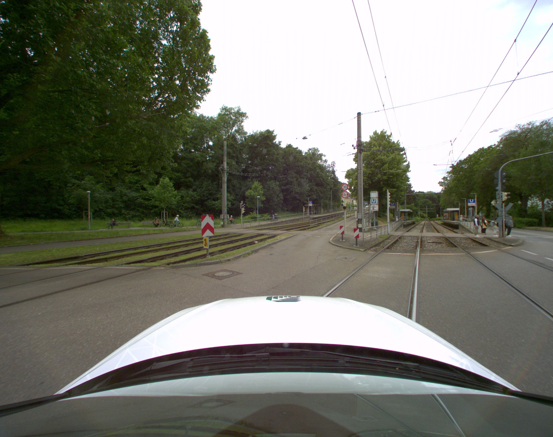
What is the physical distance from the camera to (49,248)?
34.4 ft

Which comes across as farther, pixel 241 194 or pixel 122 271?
pixel 241 194

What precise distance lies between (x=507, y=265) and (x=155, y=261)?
11819mm

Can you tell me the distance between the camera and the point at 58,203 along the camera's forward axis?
93.6 ft

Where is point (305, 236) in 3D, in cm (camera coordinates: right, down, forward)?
(186, 140, 1531)

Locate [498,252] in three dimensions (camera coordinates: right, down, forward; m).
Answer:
(9.44, 1.49, 8.94)

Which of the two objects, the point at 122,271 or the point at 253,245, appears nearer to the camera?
the point at 122,271

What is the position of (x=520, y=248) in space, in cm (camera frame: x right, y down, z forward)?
(1203, 153, 1035)

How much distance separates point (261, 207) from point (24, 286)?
36.2 meters

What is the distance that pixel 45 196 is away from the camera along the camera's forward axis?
29.6 metres

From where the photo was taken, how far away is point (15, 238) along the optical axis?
42.2 feet

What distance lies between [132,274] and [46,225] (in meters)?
27.4

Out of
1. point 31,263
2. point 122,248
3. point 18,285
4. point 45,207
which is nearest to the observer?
point 18,285

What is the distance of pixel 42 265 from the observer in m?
6.85

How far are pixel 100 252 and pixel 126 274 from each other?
5.55 m

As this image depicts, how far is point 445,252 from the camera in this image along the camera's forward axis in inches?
355

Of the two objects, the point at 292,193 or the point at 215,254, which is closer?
the point at 215,254

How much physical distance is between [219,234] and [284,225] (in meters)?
14.5

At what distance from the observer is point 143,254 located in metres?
9.44

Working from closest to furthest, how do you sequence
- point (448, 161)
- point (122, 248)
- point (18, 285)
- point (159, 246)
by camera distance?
point (18, 285), point (122, 248), point (159, 246), point (448, 161)

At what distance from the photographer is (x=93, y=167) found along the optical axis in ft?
60.6

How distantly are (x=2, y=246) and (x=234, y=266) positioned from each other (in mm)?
14080

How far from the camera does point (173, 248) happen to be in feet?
38.4
